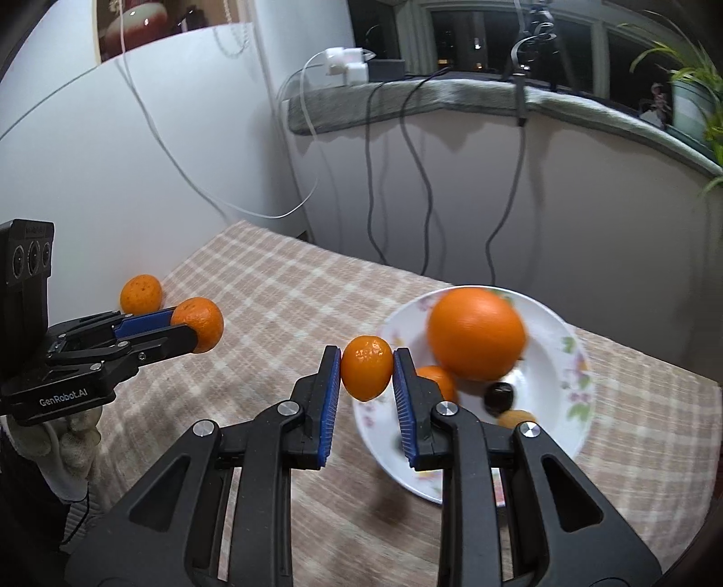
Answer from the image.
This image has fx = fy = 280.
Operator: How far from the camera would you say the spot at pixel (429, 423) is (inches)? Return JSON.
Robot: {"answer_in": 2.9}
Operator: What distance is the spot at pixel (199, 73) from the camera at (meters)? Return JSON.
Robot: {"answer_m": 0.305}
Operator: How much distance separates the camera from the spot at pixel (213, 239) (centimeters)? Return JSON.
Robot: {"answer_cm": 44.2}
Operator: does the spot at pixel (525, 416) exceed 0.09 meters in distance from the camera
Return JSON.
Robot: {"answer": true}
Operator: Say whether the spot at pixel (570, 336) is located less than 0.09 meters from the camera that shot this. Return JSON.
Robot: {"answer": false}
